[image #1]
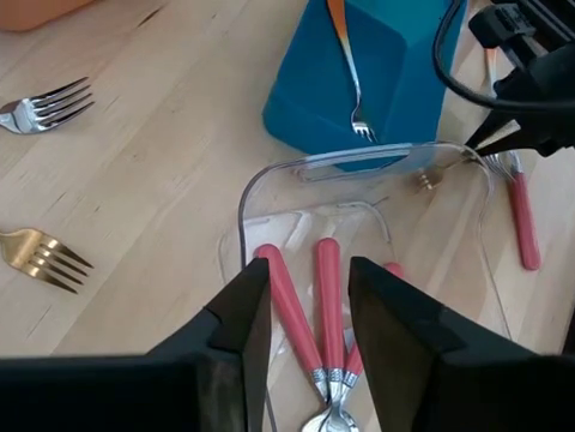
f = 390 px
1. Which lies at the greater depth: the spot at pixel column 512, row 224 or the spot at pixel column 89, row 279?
The spot at pixel column 512, row 224
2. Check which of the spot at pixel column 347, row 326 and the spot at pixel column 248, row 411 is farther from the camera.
The spot at pixel column 347, row 326
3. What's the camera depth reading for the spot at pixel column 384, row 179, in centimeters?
35.2 centimeters
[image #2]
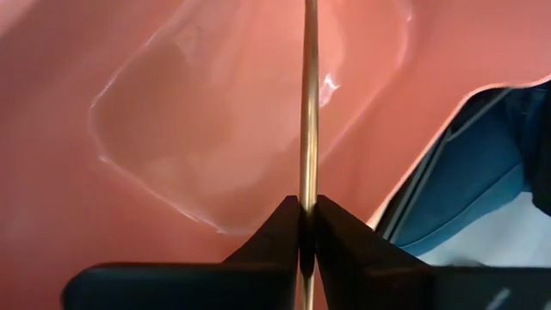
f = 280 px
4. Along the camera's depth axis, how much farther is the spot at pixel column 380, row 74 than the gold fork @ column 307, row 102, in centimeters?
8.2 centimeters
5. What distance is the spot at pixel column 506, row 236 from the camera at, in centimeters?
206.2 centimeters
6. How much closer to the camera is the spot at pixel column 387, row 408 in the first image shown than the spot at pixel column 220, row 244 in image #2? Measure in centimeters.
9.1 centimeters
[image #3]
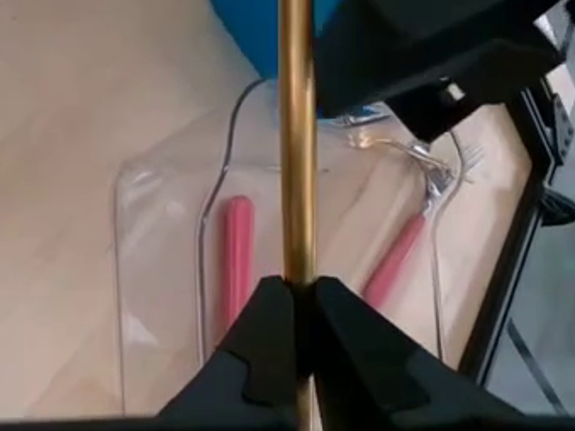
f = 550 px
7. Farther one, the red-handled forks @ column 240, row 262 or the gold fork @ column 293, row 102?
The red-handled forks
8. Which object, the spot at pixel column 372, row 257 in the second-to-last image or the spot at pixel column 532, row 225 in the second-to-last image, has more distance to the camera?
The spot at pixel column 532, row 225 in the second-to-last image
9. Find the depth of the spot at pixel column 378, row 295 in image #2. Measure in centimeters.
5.1 centimeters
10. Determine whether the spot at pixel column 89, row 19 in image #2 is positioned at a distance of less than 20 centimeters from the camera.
Yep
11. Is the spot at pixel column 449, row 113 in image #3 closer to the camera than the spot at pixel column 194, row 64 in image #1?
Yep
